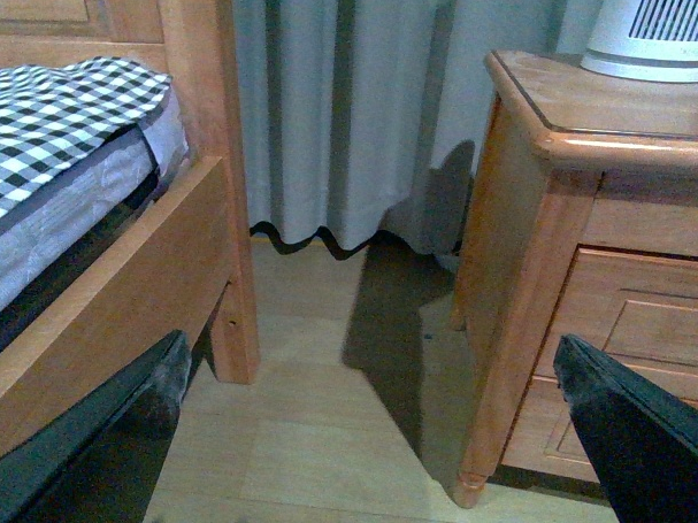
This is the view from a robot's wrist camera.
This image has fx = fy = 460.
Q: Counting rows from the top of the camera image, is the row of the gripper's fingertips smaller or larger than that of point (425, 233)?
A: larger
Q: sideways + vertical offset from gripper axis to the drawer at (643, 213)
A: 9.1in right and 3.0in down
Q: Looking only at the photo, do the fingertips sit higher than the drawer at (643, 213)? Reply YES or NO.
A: NO
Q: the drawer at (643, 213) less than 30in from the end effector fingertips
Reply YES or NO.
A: YES
